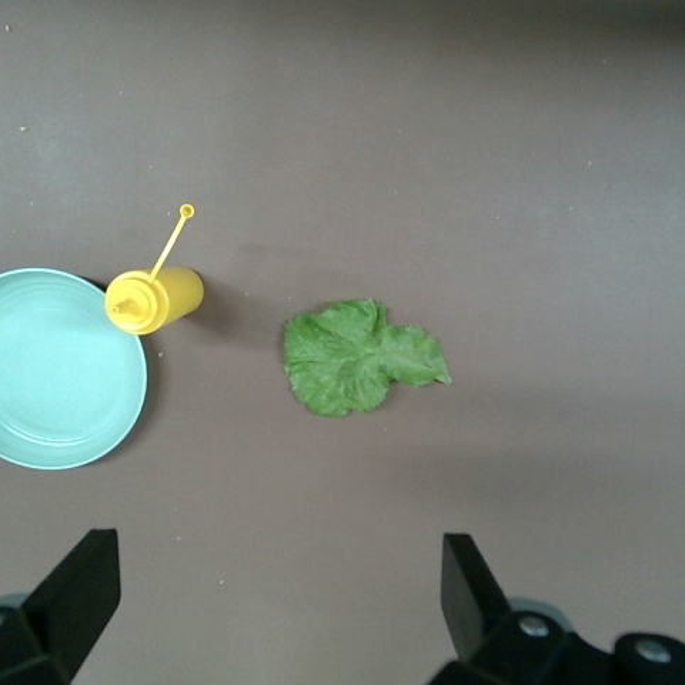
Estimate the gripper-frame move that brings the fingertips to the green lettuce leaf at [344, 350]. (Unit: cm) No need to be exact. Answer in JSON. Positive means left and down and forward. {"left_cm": -4, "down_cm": -1, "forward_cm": 39}
